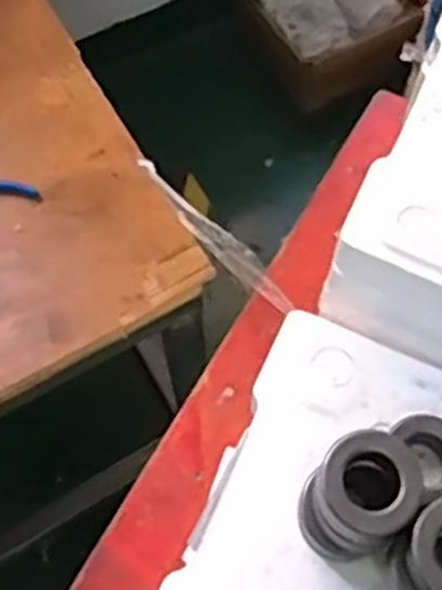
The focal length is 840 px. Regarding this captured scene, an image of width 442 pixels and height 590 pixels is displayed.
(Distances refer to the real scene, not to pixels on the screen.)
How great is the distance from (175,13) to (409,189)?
1.203 m

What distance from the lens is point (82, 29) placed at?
63.84 inches

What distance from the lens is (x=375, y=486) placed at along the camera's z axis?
53.0 cm

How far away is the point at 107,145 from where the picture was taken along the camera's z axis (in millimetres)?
918

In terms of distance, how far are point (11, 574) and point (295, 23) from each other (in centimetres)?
105.9

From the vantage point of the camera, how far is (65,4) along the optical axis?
1.555 metres

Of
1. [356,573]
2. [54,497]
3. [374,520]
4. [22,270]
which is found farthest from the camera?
[54,497]

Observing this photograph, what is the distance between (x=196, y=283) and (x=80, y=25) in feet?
3.089

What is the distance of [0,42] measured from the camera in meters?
0.969

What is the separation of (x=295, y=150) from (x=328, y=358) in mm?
1043

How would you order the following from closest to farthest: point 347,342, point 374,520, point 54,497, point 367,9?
point 374,520 < point 347,342 < point 54,497 < point 367,9

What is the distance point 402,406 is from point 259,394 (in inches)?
4.09

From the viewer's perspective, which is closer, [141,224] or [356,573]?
[356,573]

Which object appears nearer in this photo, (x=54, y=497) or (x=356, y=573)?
(x=356, y=573)

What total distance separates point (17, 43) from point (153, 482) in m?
0.531

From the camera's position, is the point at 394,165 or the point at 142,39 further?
the point at 142,39

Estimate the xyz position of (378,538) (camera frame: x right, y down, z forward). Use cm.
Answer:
(9.3, 14.2, 50.6)

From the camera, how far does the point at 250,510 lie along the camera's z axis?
0.592 m

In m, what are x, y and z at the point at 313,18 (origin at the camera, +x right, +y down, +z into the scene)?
(0.174, -0.523, 1.553)

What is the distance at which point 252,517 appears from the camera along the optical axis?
590 mm

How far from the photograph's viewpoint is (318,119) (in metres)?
1.625

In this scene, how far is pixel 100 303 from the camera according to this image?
0.850m

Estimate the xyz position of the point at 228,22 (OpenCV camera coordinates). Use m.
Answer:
(0.013, -0.549, 1.659)
